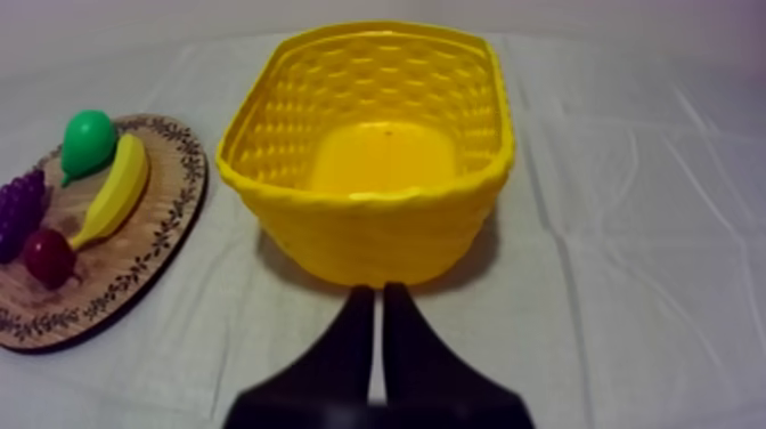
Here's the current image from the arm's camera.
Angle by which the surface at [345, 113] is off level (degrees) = 77
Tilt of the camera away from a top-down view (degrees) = 42
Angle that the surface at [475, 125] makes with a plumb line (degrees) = 16
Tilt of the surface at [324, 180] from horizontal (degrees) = 2
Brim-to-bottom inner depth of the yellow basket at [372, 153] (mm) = 106
